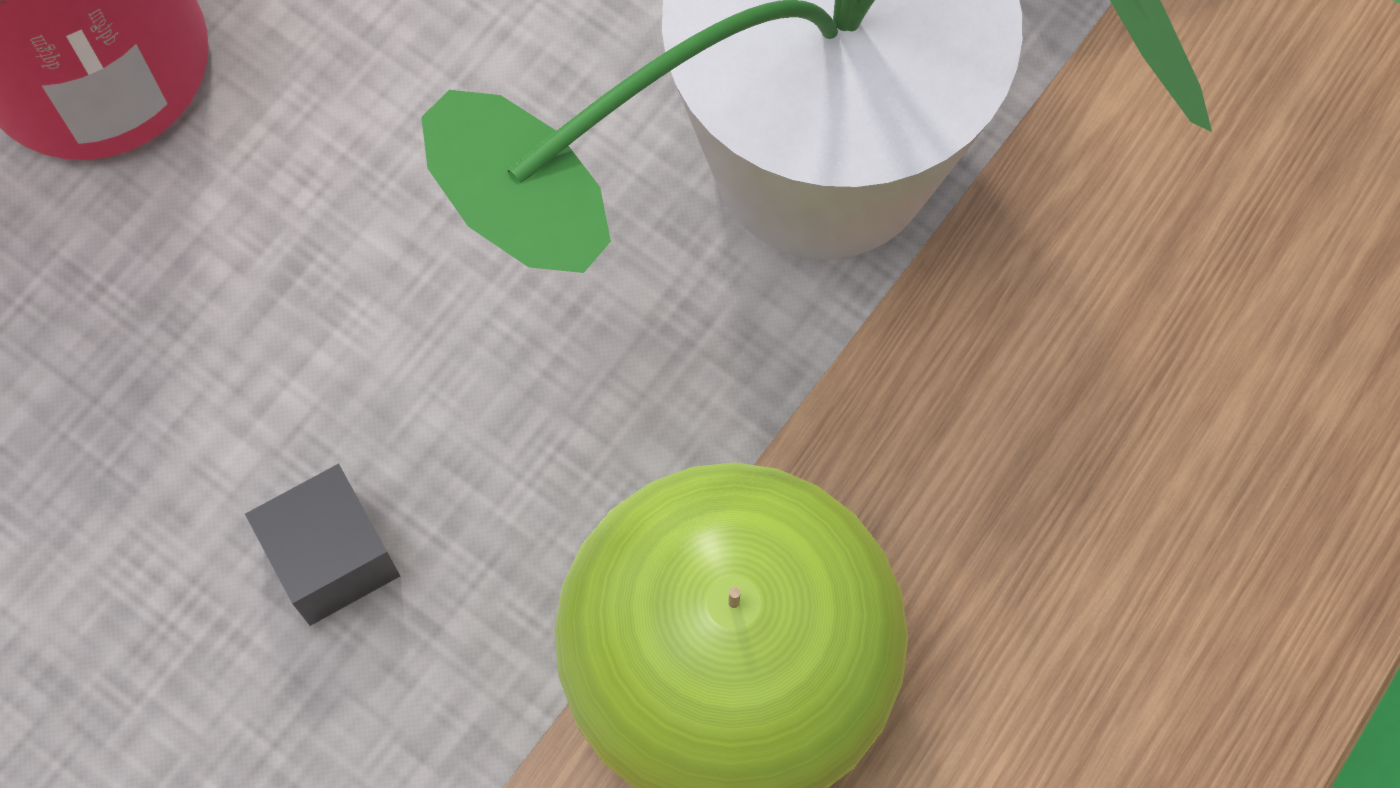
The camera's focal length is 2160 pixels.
Taking 30cm as the threshold, is the surface at (1071, 317) beyond it from the camera?
Yep.
Not the pixel distance, the real one: how far is the surface at (1071, 317) from the block at (322, 545)?
20.8cm.
Determine the distance from the surface at (388, 573) to the surface at (901, 117).
17.3cm.
Find the distance between the surface at (901, 117) and the camera.
51.4cm.
What's the distance from my viewpoint to the block at (322, 545)?
53.4cm.
What depth would a depth sensor at the camera report for the surface at (388, 573)?
55.1cm.
